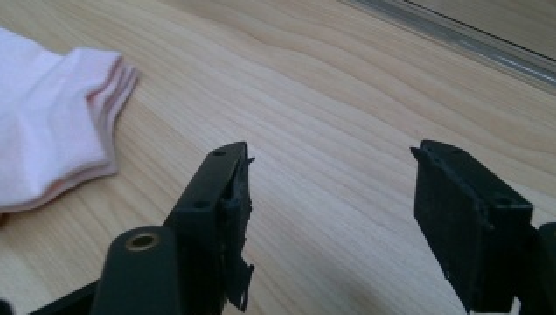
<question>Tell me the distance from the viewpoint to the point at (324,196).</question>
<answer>The distance between the lens and the point at (324,196) is 15.1 centimeters.</answer>
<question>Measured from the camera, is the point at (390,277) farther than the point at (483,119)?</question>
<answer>No.</answer>
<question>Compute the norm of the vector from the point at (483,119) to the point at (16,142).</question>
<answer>The point at (483,119) and the point at (16,142) are 20.4 centimeters apart.</answer>
